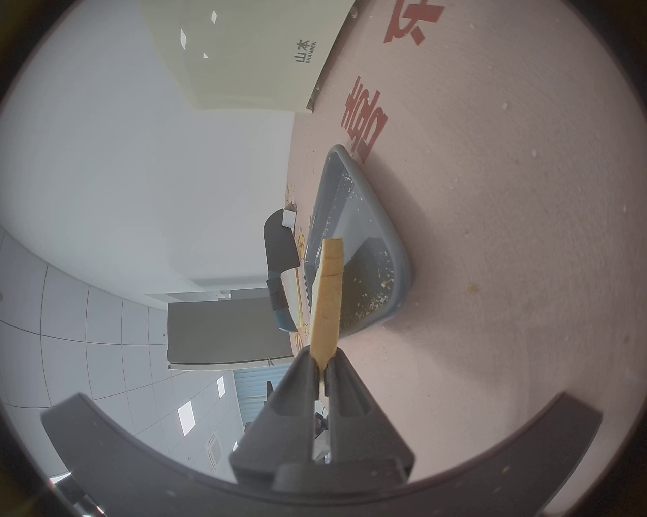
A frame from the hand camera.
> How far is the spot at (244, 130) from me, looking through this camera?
36 cm
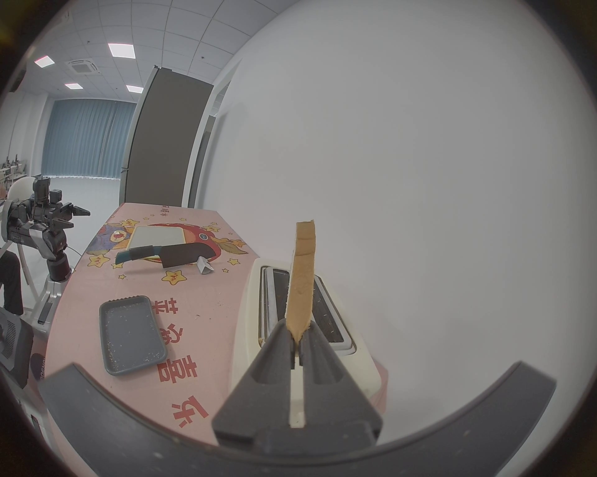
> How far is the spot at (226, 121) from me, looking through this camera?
103 cm
